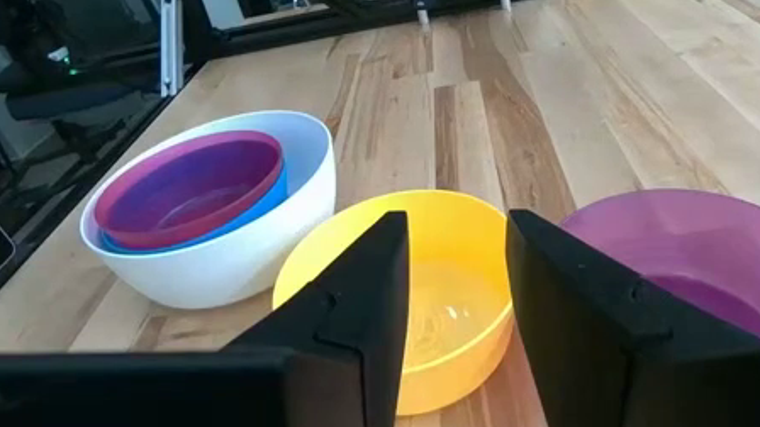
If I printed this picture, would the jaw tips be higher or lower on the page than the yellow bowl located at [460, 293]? Higher.
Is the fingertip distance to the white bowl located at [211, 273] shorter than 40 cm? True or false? True.
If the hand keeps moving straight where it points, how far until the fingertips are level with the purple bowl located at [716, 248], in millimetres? 132 mm.
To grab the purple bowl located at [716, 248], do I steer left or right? Right.
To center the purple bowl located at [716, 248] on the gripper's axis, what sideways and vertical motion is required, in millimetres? Right 136 mm / down 86 mm.
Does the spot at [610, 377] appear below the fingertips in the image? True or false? True.
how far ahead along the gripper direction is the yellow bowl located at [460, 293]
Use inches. 5.7 in.
